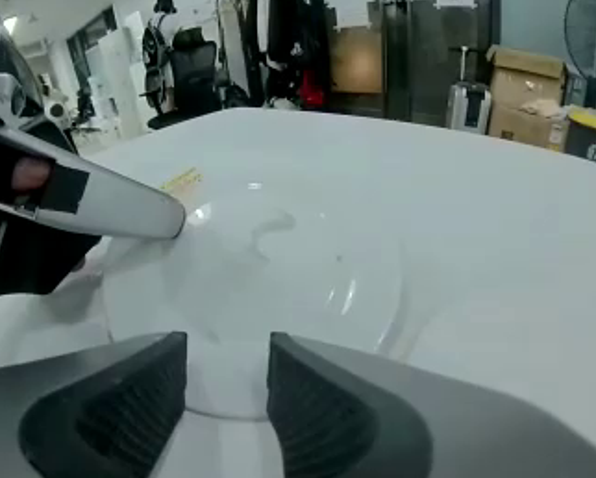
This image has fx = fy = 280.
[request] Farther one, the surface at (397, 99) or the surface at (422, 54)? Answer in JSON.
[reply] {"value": "surface at (397, 99)"}
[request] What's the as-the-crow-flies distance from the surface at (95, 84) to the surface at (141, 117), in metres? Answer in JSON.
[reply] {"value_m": 1.78}
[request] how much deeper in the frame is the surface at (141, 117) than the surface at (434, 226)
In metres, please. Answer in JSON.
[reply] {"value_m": 3.27}
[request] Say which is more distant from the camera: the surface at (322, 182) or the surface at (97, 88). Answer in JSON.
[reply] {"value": "surface at (97, 88)"}
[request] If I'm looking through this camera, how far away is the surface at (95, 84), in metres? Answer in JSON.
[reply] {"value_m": 3.81}
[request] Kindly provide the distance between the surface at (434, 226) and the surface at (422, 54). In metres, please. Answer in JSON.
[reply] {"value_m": 2.70}
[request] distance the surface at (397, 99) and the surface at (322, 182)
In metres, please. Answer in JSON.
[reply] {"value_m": 2.74}
